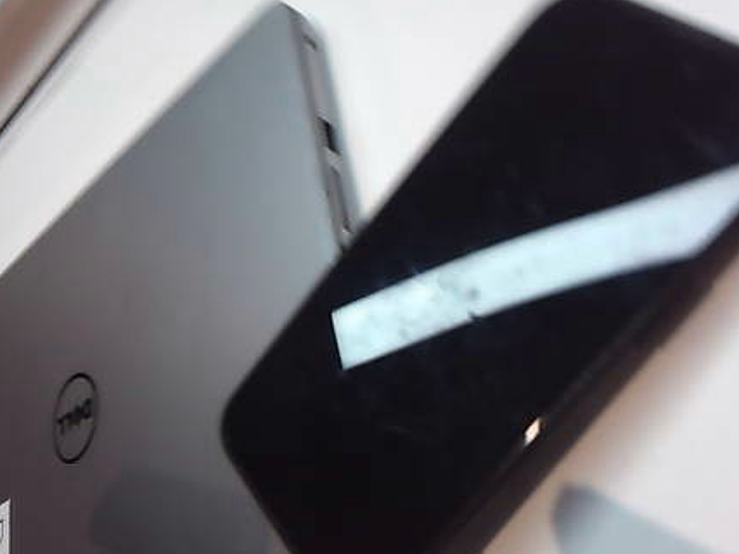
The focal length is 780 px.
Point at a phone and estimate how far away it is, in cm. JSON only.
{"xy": [502, 298], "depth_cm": 19.5}
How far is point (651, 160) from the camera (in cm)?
18.0
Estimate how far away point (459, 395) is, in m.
0.195
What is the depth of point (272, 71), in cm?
29.2
